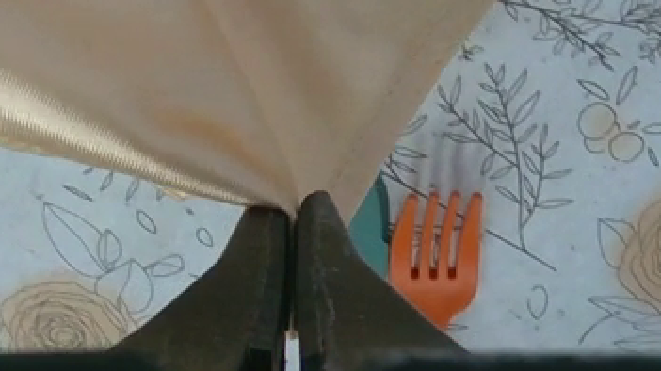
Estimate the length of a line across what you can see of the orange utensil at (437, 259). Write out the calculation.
Physical size ≈ 2.3 cm
Edge pixels: (389, 256), (480, 262)
Size in pixels = √((480 - 389)² + (262 - 256)²) = 91 px
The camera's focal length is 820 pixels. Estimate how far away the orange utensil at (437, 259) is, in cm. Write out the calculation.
Distance = focal length × physical size / size in pixels = 820 × 2.3 / 91 = 20.7 cm
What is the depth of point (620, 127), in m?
0.193
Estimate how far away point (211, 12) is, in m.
0.179
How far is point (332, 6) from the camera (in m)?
0.180
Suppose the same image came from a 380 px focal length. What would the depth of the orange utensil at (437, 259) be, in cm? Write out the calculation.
Distance = focal length × physical size / size in pixels = 380 × 2.3 / 91 = 9.6 cm
